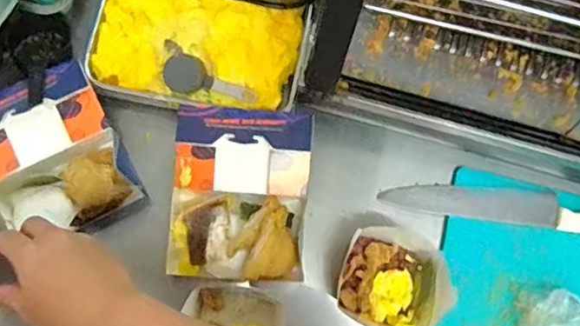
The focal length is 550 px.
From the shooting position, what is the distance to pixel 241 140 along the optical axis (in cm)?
70.2

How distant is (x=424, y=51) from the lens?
691 mm

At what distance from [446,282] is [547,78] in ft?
0.933

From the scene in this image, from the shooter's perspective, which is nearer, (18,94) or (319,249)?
(18,94)

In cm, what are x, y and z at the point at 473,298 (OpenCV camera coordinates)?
(24.4, 18.0, 73.9)

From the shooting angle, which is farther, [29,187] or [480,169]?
[480,169]

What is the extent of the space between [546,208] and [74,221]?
63.2cm

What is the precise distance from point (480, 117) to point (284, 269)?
0.314 m

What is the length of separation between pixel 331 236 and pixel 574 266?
13.13 inches

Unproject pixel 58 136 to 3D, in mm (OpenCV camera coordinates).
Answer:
(-304, -34, 709)

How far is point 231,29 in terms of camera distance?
76.8 centimetres

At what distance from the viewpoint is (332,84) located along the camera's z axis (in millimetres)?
635

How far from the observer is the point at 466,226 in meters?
0.760

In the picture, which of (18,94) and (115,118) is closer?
(18,94)

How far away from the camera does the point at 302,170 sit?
0.707 metres

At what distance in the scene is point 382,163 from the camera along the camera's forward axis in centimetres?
81.6

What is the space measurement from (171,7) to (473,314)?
59.0 centimetres

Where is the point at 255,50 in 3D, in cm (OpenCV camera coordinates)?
(-4.9, -15.9, 77.0)

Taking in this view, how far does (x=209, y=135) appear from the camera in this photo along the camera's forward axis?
701 millimetres

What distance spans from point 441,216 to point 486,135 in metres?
0.137

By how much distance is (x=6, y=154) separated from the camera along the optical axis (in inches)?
27.70
